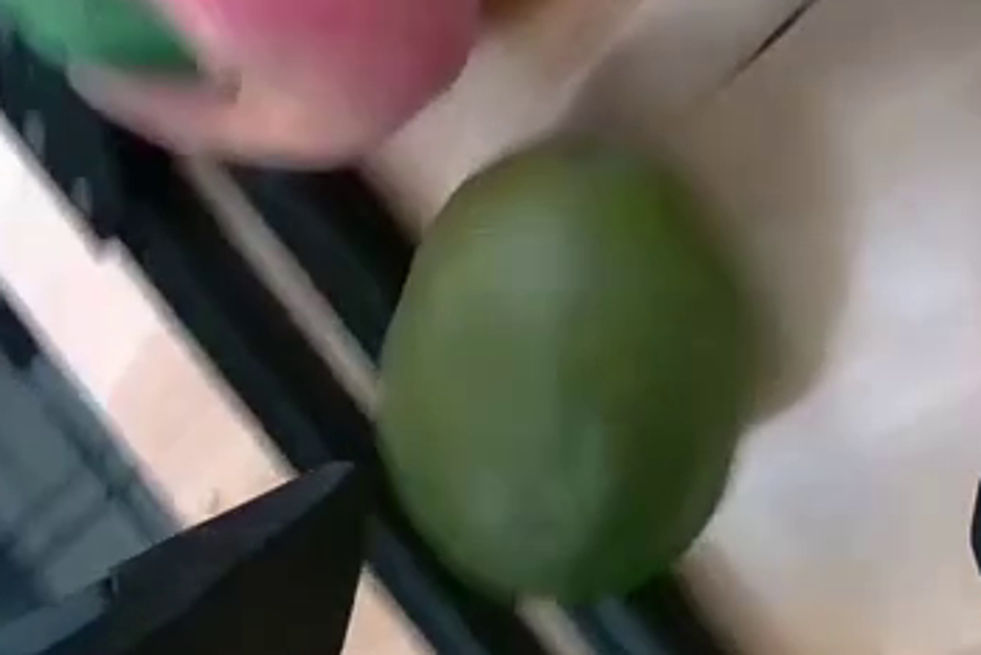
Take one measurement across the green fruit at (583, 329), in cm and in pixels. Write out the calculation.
True size: about 8.3 cm
Endpoints: (496, 590), (642, 153)
Size in pixels = sqrt((642 - 496)^2 + (590 - 153)^2) = 461 px
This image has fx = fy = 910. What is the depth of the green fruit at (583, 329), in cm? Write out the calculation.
Distance from the camera = focal length * true size / size in pixels = 910 * 8.3 / 461 = 16.4 cm
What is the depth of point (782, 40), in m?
0.152
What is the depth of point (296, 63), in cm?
13.0
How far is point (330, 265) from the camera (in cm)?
21.4
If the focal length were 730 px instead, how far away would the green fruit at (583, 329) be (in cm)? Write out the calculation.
Distance from the camera = focal length * true size / size in pixels = 730 * 8.3 / 461 = 13.1 cm
